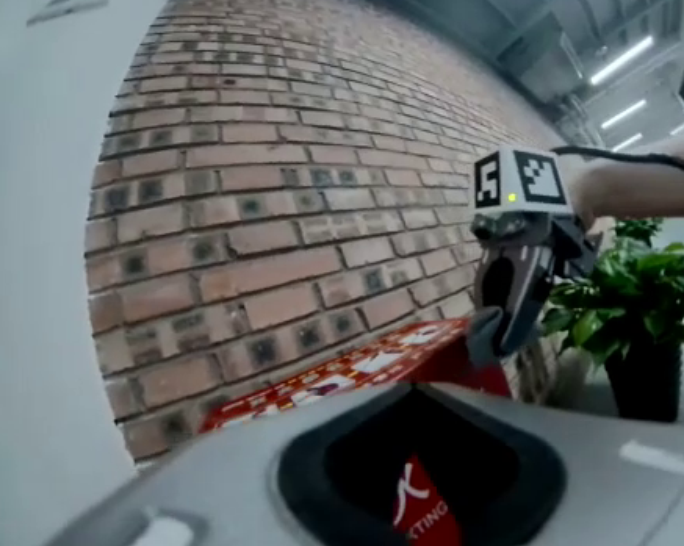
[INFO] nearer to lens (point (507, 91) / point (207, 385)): point (207, 385)
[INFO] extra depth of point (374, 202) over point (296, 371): 14.9 cm
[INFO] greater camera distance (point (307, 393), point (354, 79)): point (354, 79)
